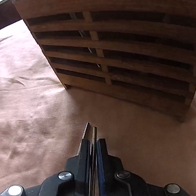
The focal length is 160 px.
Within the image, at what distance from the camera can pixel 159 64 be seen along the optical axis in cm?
9.5

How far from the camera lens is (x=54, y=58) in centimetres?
14.9

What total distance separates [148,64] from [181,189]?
2.98 inches

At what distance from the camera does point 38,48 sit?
10.15 inches

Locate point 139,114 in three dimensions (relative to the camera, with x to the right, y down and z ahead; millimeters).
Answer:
(36, 14, 138)

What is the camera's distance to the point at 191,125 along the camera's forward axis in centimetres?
11.8

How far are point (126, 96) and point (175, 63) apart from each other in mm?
58

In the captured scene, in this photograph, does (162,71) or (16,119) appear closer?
(162,71)

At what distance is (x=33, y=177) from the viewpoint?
0.121m

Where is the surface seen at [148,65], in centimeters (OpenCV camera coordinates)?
(3.2, -2.1, 9.9)

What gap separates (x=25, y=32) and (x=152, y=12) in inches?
13.75

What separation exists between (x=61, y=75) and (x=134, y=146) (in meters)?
0.099

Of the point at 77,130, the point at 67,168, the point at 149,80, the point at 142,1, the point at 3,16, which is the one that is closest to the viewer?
the point at 142,1

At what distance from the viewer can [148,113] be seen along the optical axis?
0.136m

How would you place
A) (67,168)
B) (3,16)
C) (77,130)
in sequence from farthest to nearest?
(3,16), (77,130), (67,168)

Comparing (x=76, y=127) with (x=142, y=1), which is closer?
(x=142, y=1)

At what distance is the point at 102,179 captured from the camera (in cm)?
7.7

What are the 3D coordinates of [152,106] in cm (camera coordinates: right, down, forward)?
(4.6, 0.7, 13.0)

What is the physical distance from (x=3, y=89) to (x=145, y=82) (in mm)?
202

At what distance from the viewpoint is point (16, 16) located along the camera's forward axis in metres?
1.154

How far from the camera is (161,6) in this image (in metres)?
0.063

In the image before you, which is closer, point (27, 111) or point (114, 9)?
point (114, 9)

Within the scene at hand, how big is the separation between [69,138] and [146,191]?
0.089m
